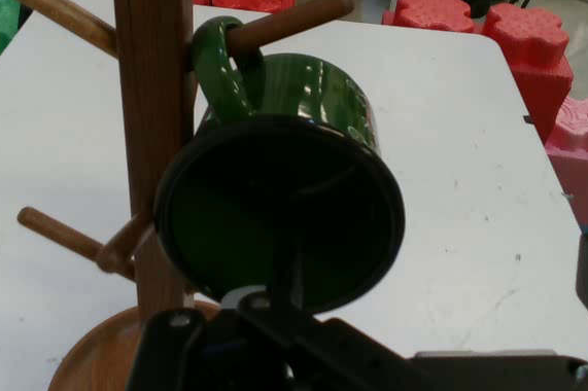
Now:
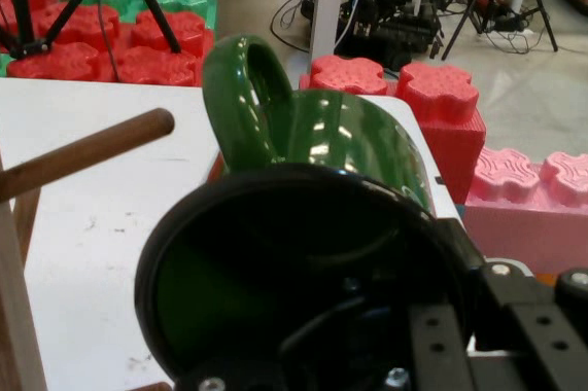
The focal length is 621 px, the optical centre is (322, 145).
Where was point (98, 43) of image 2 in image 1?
out of view
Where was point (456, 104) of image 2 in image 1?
[545, 48]
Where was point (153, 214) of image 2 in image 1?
hidden
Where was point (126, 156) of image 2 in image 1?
hidden
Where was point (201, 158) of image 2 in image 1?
hidden
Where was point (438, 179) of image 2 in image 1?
[527, 118]
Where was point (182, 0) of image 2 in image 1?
out of view
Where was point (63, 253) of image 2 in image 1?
hidden
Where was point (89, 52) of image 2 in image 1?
out of view
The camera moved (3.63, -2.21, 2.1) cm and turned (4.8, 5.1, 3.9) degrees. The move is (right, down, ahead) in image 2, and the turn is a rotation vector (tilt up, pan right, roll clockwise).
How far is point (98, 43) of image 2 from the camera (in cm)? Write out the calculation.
In image 1: out of view, so can't triangulate
Estimated depth ≈ 107.0 cm
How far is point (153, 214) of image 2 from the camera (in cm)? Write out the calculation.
In image 1: hidden, so can't triangulate
Estimated depth ≈ 61.2 cm
